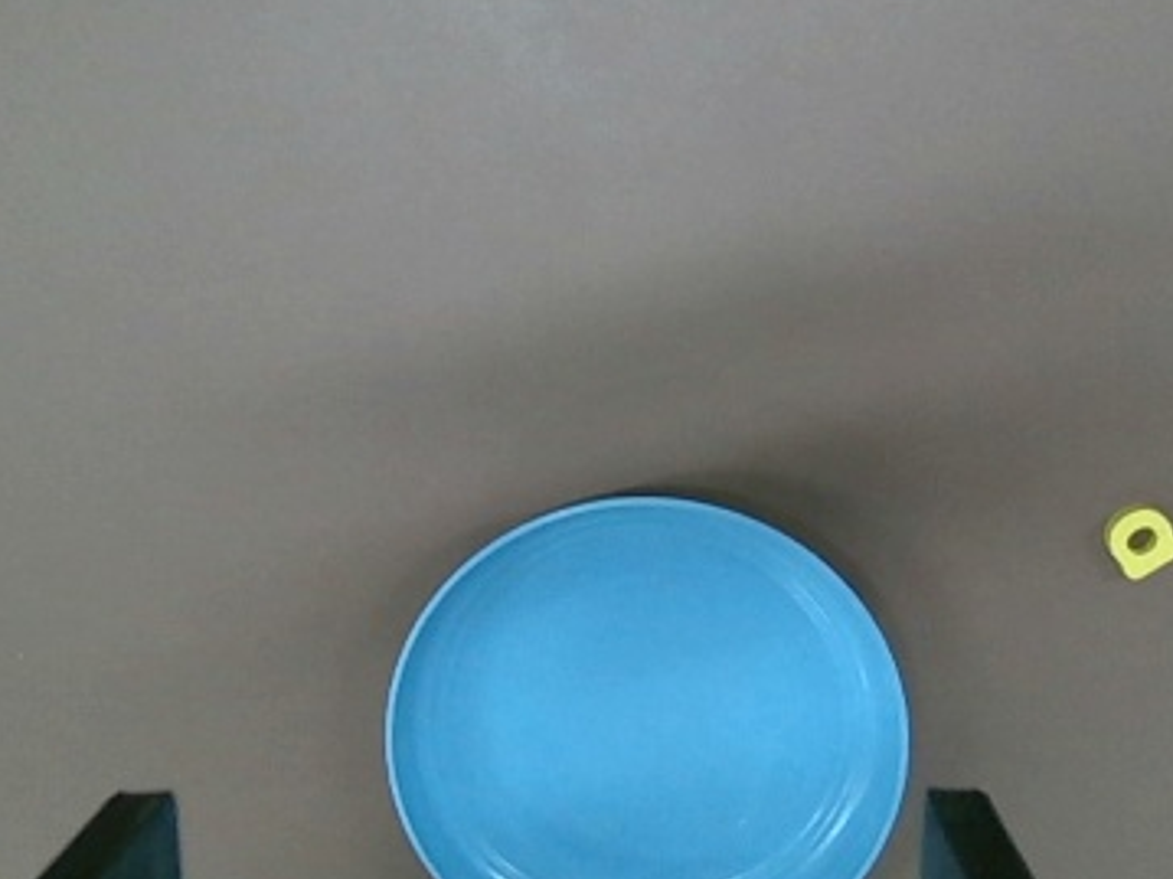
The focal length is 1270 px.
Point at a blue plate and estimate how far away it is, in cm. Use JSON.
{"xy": [648, 717], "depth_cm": 49.5}
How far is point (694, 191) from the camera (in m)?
0.466
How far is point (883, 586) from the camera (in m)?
0.490
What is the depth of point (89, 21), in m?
0.459
